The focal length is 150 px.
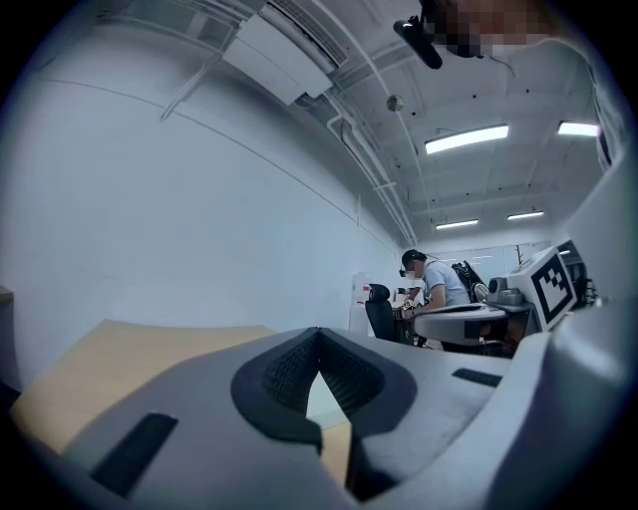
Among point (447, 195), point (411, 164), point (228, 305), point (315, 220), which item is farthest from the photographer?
point (447, 195)

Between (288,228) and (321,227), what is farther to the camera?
(321,227)

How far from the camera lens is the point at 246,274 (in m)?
1.044

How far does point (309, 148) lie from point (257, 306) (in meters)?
1.931

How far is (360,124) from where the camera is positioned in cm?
163.6

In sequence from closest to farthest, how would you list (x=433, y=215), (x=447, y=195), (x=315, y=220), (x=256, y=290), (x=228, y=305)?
(x=228, y=305)
(x=256, y=290)
(x=315, y=220)
(x=447, y=195)
(x=433, y=215)

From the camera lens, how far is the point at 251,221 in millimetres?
1105

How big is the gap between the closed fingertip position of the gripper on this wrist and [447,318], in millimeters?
126

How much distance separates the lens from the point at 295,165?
1.508m

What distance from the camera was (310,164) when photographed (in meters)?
1.708

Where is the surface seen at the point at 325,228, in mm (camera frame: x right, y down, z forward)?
(85, -332, 1825)

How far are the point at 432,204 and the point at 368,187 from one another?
2801 mm

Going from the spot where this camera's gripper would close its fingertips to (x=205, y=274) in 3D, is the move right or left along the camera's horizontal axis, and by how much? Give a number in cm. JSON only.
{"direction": "left", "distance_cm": 72.3}

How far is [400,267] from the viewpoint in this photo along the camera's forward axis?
191.36 inches

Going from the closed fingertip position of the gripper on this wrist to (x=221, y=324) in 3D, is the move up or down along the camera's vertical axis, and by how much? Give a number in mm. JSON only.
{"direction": "down", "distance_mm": 404}

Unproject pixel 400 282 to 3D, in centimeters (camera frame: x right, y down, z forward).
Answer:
(278.8, 91.7, 474.0)

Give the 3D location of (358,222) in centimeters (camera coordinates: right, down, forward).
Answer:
(69.9, -58.0, 256.1)

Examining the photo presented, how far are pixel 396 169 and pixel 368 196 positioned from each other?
3.689 feet

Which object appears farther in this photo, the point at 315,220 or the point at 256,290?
the point at 315,220

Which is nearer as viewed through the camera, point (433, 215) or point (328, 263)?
point (328, 263)

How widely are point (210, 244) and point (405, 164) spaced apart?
13.236ft

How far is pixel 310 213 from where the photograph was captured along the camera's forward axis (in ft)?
5.369

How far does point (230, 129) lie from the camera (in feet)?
3.096

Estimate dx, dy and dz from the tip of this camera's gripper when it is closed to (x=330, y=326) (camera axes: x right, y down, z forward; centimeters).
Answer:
(13.8, 81.0, 162.4)

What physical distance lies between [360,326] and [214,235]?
201.9cm

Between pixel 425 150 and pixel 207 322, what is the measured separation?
4.215 metres

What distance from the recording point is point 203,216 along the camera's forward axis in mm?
833
